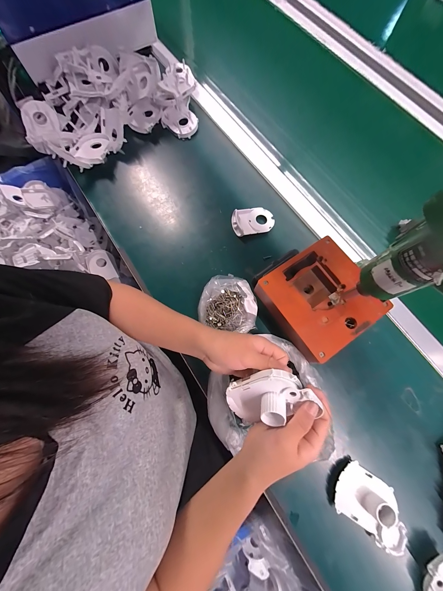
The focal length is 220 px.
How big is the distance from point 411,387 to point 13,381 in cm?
51.6

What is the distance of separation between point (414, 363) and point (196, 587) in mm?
430

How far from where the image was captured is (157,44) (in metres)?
0.55

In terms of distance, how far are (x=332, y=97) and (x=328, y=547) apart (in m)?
1.52

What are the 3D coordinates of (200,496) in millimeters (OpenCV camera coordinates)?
(-26, 254, 277)

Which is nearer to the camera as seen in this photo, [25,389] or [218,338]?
[25,389]

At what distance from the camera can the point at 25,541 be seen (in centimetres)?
14.9

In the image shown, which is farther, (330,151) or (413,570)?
(330,151)

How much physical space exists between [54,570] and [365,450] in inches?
15.48

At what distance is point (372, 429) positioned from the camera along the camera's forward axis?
34.5 centimetres

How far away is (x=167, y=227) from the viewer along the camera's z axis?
1.458ft

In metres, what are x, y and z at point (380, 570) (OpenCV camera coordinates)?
(0.216, 0.373, 0.297)

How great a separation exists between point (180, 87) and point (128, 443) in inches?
25.61

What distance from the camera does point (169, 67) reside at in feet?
1.77

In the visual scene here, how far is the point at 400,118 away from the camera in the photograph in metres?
1.04

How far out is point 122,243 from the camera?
42.8 centimetres

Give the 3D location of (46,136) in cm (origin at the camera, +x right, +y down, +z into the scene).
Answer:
(-34.4, -31.2, 43.0)

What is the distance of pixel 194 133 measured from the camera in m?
0.51

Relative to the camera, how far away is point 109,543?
17.9 cm

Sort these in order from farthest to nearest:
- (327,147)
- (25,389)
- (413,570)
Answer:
(327,147) → (413,570) → (25,389)

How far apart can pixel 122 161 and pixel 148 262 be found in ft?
0.85

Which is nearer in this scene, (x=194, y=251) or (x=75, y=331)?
(x=75, y=331)

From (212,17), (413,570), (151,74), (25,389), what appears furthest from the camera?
(212,17)
